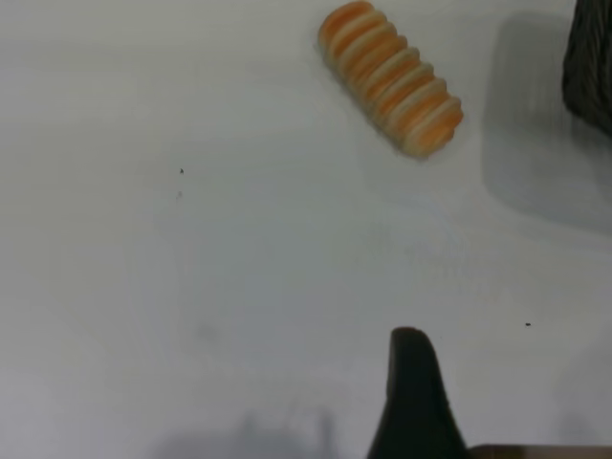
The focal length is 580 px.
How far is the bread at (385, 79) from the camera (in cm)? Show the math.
Physical size: about 6.4 cm
Opposite edges: (358, 104), (418, 51)
Size in the image = sqrt((418 - 358)^2 + (104 - 51)^2) = 80 px
Depth = focal length * physical size / size in the image = 580 * 6.4 / 80 = 46.4 cm
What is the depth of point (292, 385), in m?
0.427
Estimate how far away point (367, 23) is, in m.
0.484
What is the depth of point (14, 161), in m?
0.467
